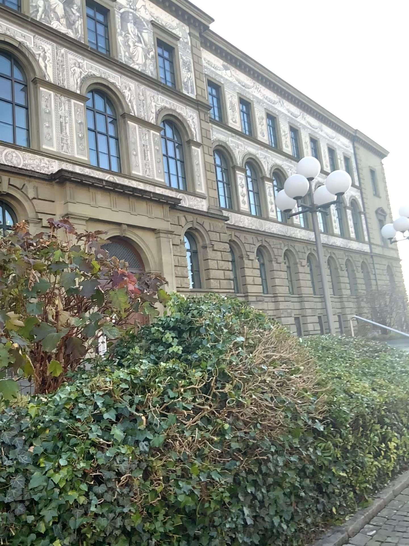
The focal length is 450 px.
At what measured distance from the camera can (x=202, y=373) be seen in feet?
9.94

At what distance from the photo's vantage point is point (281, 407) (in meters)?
3.48

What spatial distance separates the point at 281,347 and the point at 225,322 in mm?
633

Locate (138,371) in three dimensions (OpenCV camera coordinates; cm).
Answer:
(-39, 63, 274)

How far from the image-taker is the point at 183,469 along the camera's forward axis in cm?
261

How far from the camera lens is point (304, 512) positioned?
3.41 meters

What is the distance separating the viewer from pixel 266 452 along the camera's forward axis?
10.7 feet

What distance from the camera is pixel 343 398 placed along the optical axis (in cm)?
443

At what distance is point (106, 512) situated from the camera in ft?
7.10

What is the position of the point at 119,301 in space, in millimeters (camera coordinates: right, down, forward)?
(-645, 257, 3467)

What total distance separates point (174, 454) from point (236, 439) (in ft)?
2.02

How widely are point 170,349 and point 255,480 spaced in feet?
3.50

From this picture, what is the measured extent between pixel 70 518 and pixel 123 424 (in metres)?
0.50

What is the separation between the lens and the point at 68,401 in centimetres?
246

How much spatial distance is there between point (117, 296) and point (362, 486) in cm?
278

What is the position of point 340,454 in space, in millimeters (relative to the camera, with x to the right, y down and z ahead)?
(1242, 1692, 4098)

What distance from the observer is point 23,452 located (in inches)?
85.2
